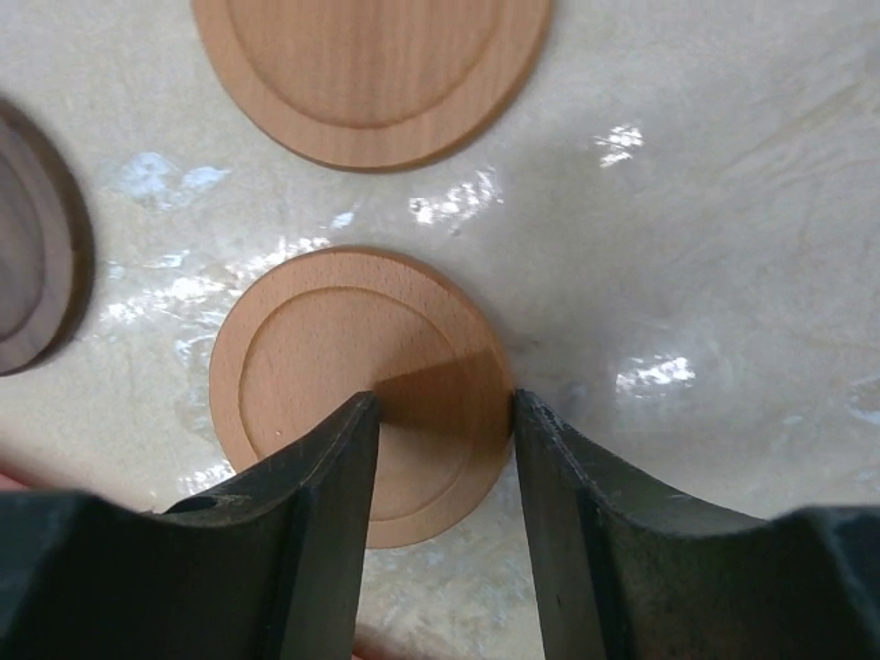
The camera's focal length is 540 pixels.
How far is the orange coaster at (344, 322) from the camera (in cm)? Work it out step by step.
Real size ≈ 8.8 cm
Edges: (233, 310), (501, 467)
Size in the image = √((501 - 233)² + (467 - 310)²) = 311 px
Distance = focal length · real size / size in the image = 540 · 8.8 / 311 = 15.3 cm
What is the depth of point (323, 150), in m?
0.137
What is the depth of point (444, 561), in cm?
16.9
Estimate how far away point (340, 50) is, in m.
0.132
